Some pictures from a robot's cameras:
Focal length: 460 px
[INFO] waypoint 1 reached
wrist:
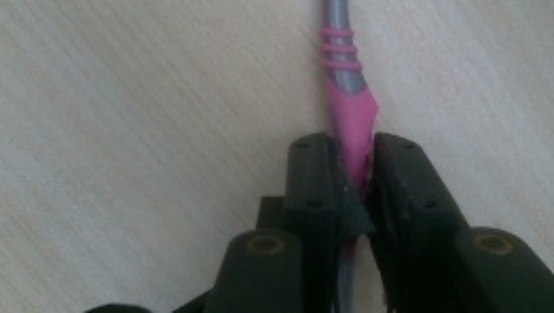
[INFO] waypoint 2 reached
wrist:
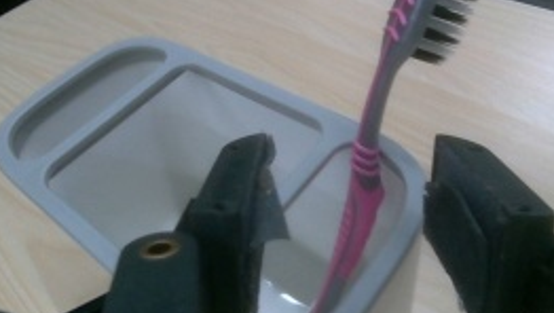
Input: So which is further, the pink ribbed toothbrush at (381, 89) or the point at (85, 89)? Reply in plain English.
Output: Ranking the pink ribbed toothbrush at (381, 89) and the point at (85, 89) by depth, the farther comes out as the point at (85, 89).
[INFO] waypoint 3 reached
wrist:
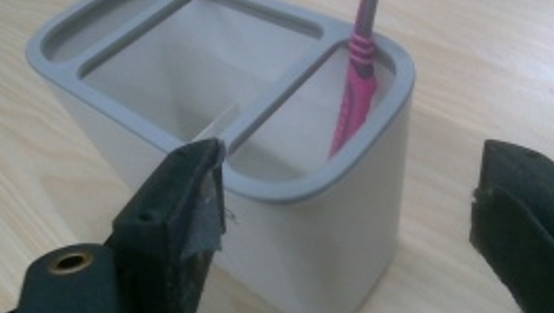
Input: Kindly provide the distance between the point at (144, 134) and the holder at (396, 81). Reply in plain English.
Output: As the crow flies, the point at (144, 134) to the holder at (396, 81) is 3.2 in.
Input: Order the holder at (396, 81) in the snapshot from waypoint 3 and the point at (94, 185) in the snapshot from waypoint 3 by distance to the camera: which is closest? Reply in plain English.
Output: From the camera's viewpoint, the closer of the holder at (396, 81) in the snapshot from waypoint 3 and the point at (94, 185) in the snapshot from waypoint 3 is the holder at (396, 81) in the snapshot from waypoint 3.
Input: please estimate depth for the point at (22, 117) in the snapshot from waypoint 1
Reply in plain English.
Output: The depth at the point at (22, 117) in the snapshot from waypoint 1 is 4.6 in.
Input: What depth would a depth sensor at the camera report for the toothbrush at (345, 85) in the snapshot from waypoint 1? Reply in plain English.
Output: The range from the camera to the toothbrush at (345, 85) in the snapshot from waypoint 1 is 4.0 in.
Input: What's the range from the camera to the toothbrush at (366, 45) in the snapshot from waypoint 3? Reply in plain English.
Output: In camera coordinates, the toothbrush at (366, 45) in the snapshot from waypoint 3 has a depth of 6.0 in.
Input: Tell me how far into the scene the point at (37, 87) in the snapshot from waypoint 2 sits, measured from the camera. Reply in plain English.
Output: The point at (37, 87) in the snapshot from waypoint 2 is at a depth of 14.8 in.
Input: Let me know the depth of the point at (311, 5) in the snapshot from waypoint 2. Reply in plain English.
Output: Seen from the camera, the point at (311, 5) in the snapshot from waypoint 2 lies at a depth of 15.3 in.
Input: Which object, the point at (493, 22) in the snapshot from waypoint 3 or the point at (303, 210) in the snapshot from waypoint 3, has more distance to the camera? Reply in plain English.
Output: Of the point at (493, 22) in the snapshot from waypoint 3 and the point at (303, 210) in the snapshot from waypoint 3, the more distant from the viewpoint is the point at (493, 22) in the snapshot from waypoint 3.
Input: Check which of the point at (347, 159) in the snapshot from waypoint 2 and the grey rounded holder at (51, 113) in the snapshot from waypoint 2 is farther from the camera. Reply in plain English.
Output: As for the point at (347, 159) in the snapshot from waypoint 2 and the grey rounded holder at (51, 113) in the snapshot from waypoint 2, the farther away is the grey rounded holder at (51, 113) in the snapshot from waypoint 2.
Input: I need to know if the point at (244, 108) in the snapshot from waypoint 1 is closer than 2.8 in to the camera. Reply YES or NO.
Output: NO
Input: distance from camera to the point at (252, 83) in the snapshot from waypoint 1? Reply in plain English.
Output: Looking through the camera, the point at (252, 83) in the snapshot from waypoint 1 is about 4.5 in away.
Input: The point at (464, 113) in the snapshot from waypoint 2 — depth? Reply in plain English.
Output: From where the picture was taken, the point at (464, 113) in the snapshot from waypoint 2 is about 11.3 in away.
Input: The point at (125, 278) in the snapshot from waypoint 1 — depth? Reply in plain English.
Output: The distance between the lens and the point at (125, 278) in the snapshot from waypoint 1 is 4.8 in.
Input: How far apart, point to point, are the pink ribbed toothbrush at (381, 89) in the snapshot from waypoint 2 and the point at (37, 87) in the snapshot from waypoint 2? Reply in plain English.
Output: The point at (37, 87) in the snapshot from waypoint 2 lies at a distance from the pink ribbed toothbrush at (381, 89) in the snapshot from waypoint 2 of about 13.3 in.
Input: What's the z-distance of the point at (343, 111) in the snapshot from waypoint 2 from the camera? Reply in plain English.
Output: The z-distance from the camera to the point at (343, 111) in the snapshot from waypoint 2 is 12.0 in.
